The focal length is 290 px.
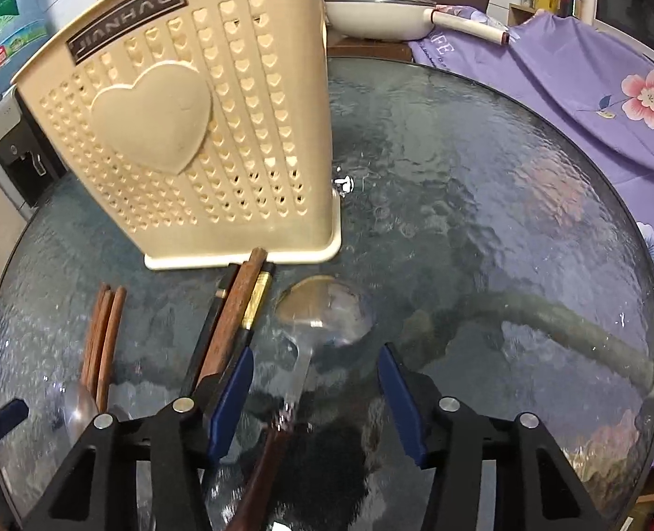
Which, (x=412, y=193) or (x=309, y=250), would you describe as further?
(x=412, y=193)

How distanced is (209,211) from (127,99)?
0.228ft

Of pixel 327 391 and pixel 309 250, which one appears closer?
pixel 327 391

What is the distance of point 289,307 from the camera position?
13.6cm

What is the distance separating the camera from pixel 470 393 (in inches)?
4.48

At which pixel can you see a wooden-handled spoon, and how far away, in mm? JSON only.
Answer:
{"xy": [310, 319], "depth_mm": 130}

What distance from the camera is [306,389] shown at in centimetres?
12.2

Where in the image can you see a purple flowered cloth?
(595,90)

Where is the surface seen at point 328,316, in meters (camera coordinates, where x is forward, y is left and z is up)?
(0.131, -0.001, -0.023)

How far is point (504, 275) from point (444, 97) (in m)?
0.276

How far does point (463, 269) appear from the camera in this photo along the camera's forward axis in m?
0.154

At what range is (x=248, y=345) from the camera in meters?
0.134

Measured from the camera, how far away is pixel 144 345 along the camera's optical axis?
0.139 m

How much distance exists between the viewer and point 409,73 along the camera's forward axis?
0.373 m

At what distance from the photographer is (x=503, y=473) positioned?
52mm

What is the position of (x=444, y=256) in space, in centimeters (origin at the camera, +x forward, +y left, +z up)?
(16.0, -6.9, 0.5)

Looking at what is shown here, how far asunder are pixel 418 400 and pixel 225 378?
6.3 centimetres

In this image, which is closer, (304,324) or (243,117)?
(243,117)

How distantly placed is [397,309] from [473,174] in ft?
0.467
